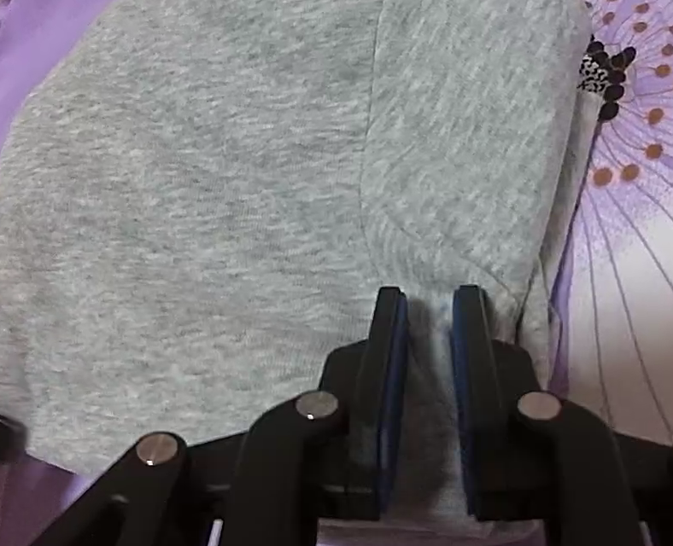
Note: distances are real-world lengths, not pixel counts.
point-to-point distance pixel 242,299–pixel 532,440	91 mm
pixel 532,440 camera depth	73 mm
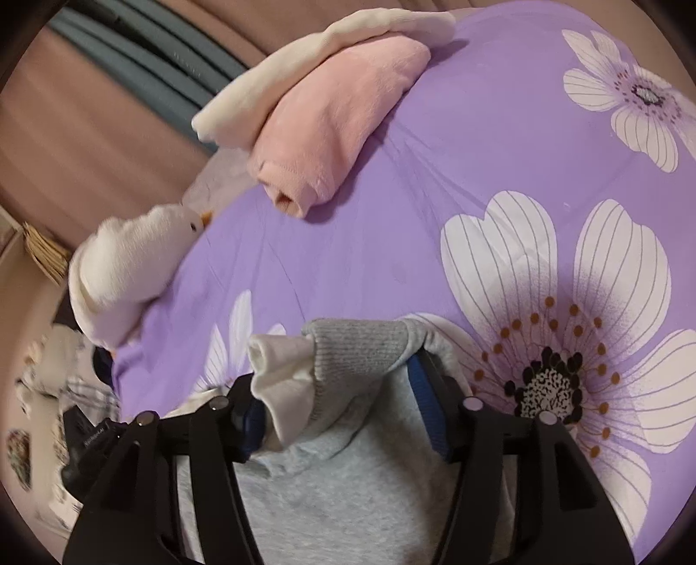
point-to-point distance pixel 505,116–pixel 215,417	264 mm
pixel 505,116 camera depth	159 mm
